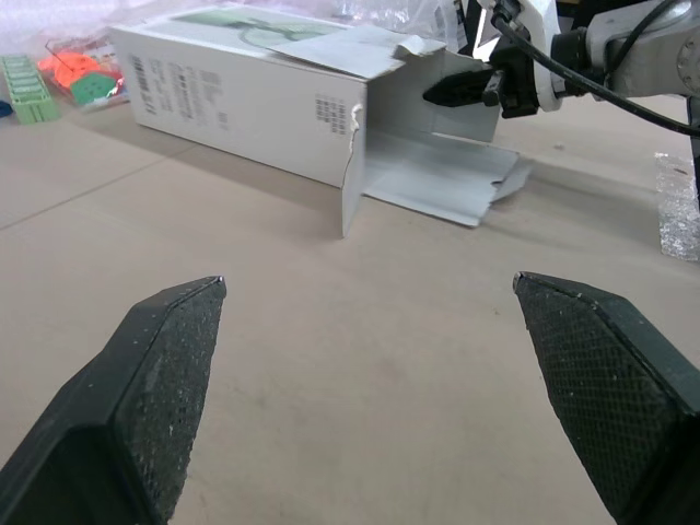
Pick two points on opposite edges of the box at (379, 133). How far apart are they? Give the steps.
True size ≈ 35.3 cm
Opposite edges: (131, 94), (517, 156)
Size in the image = sqrt((517 - 131)^2 + (156 - 94)^2) = 391 px
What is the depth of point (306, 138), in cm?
31.5
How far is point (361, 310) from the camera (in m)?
0.224
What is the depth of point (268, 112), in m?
0.318
